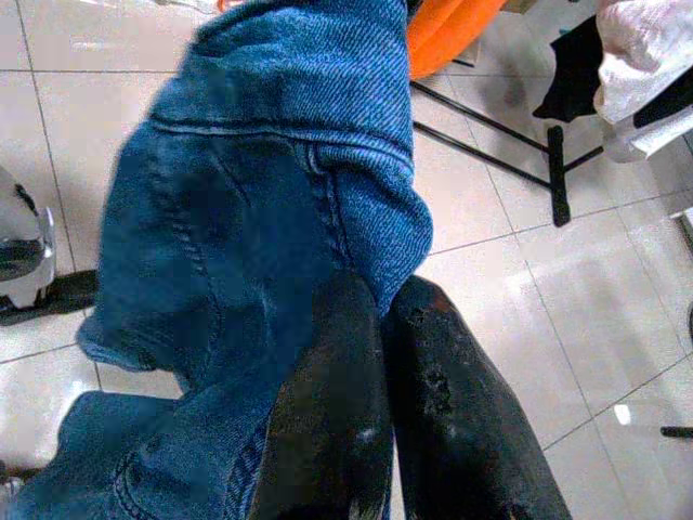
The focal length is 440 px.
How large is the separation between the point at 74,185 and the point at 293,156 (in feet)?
2.997

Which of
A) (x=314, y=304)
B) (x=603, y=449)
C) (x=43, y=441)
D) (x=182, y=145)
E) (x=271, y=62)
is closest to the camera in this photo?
(x=314, y=304)

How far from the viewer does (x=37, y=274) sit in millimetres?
547

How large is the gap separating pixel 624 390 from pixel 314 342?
142.4 cm

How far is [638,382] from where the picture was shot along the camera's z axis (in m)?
1.242

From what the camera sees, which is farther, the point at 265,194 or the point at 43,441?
the point at 43,441

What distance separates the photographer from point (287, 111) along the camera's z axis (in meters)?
0.104

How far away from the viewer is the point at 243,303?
0.557 feet

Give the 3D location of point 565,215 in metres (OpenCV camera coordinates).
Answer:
(0.657, -0.117, 1.306)

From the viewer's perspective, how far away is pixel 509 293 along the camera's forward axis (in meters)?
1.155

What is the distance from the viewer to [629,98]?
87.4 centimetres

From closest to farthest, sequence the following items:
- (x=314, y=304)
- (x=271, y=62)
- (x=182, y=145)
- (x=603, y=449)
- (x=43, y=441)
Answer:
(x=314, y=304)
(x=271, y=62)
(x=182, y=145)
(x=43, y=441)
(x=603, y=449)

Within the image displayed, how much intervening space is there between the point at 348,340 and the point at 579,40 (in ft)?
4.240

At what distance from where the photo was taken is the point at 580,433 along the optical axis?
1.103 m

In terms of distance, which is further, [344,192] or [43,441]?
[43,441]

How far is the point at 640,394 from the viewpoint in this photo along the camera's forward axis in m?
1.229

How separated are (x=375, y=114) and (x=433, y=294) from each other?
0.137 ft

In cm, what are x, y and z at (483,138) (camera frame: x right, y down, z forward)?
(41.2, -34.7, 130.8)

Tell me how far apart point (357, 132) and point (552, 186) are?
1401 mm

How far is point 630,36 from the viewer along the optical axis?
84.9 cm

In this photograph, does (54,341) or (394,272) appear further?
(54,341)

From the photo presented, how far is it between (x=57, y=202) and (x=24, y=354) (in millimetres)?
285

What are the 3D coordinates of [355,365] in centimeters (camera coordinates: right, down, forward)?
(0.1, 1.6, 6.2)
